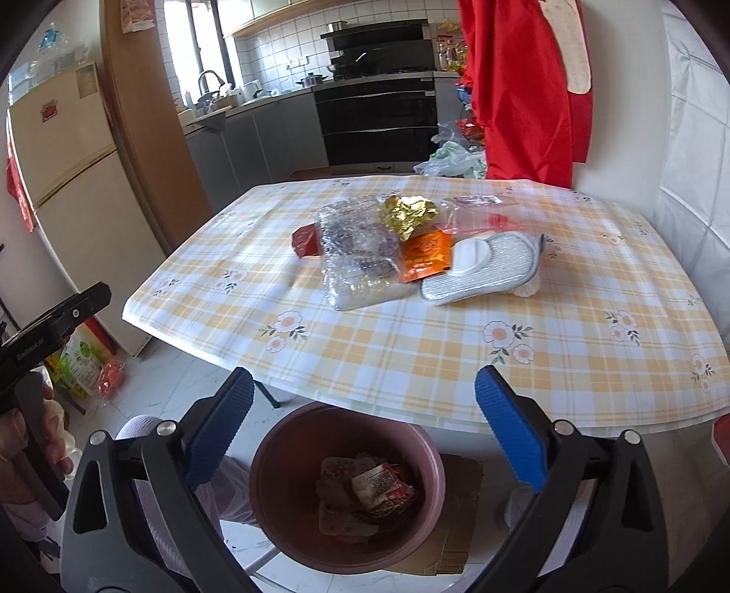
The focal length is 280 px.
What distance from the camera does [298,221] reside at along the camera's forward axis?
57.2 cm

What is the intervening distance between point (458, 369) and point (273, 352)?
0.216m

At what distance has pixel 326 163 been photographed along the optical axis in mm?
2112

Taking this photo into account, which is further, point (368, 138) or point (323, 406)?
point (368, 138)

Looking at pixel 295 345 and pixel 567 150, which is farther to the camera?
pixel 567 150

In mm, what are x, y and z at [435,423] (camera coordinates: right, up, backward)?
(67, -125, -243)

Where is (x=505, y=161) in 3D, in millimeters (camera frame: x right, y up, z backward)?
(343, 322, -576)

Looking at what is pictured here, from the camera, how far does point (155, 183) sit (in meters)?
0.928

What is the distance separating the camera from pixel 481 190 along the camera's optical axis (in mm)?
574

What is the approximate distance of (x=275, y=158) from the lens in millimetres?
1925

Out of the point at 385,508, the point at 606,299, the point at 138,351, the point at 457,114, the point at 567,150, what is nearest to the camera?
the point at 606,299

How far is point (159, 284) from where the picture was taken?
1.631 ft

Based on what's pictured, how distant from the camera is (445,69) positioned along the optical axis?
1476 mm

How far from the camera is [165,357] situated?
38.42 inches

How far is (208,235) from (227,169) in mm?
1135

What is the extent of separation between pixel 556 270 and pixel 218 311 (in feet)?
1.724

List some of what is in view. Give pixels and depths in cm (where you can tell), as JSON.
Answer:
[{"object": "clear clamshell", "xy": [479, 211]}, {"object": "dark red wrapper", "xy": [304, 241], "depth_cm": 42.3}, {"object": "orange sachet", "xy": [424, 257], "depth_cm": 38.1}, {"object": "clear plastic tray", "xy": [356, 260]}, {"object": "pink trash bin", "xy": [269, 475], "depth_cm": 32.7}, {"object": "gold foil wrapper", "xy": [408, 214], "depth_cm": 47.7}]

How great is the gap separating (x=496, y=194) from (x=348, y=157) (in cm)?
176.4
